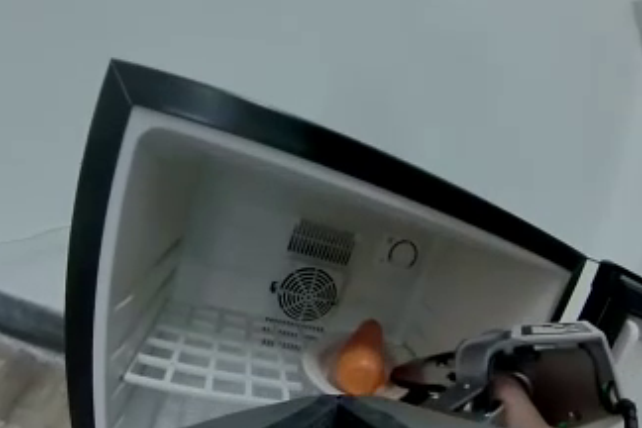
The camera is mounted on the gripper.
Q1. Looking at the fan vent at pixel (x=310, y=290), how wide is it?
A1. Around 0.085 m, I'd say.

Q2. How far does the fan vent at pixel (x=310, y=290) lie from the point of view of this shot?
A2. Roughly 0.405 m from the viewpoint.

